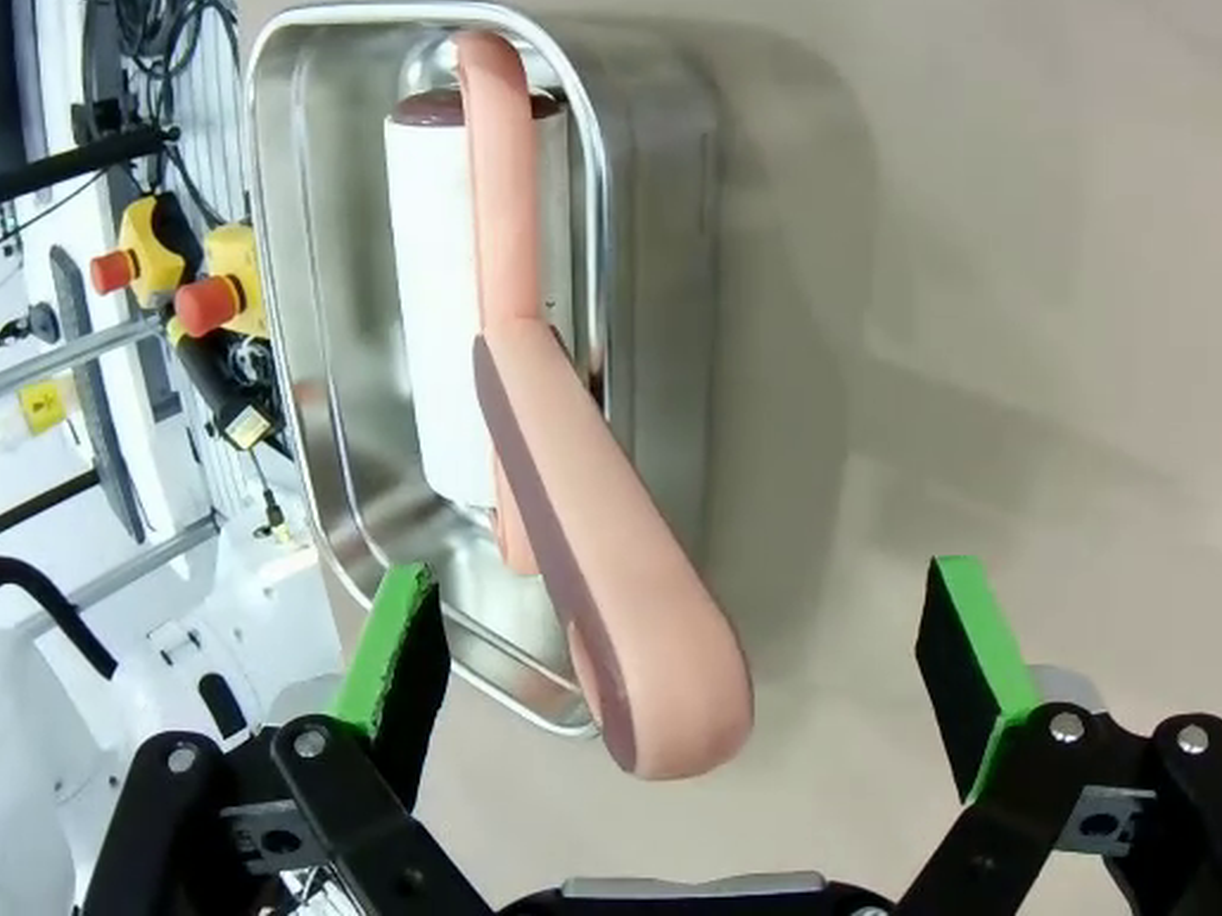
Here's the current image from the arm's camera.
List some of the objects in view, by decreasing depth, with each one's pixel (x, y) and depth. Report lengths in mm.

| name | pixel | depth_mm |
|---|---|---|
| red emergency stop button | [110, 274] | 644 |
| red emergency stop button | [207, 304] | 520 |
| silver metal tray | [323, 81] | 213 |

